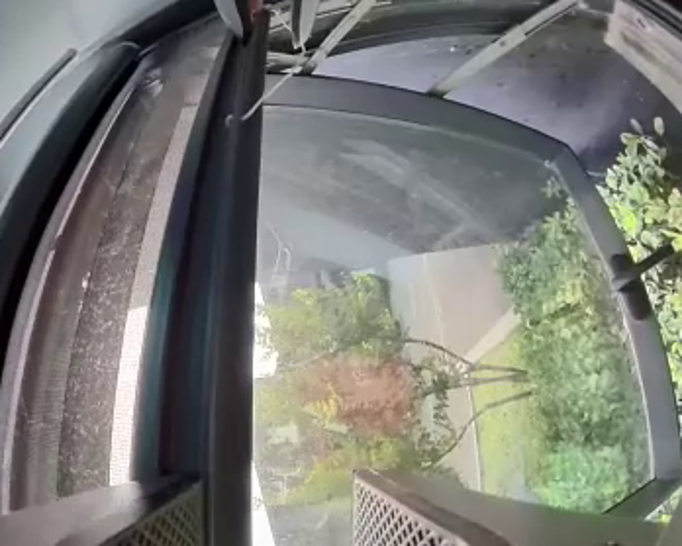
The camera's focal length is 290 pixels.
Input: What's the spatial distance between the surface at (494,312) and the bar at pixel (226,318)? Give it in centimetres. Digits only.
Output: 34.8
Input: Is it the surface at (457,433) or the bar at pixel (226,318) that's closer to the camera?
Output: bar at pixel (226,318)
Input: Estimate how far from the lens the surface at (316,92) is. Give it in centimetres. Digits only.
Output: 45.6
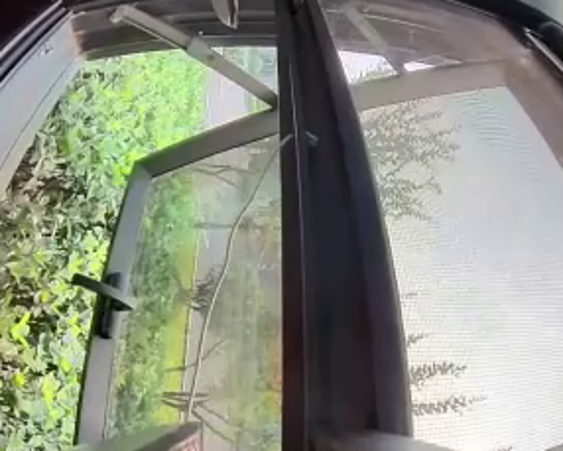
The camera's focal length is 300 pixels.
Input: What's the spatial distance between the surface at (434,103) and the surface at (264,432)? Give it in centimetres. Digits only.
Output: 58.2
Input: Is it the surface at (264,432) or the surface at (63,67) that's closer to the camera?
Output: surface at (264,432)
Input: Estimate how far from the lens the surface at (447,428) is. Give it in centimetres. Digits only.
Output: 24.9
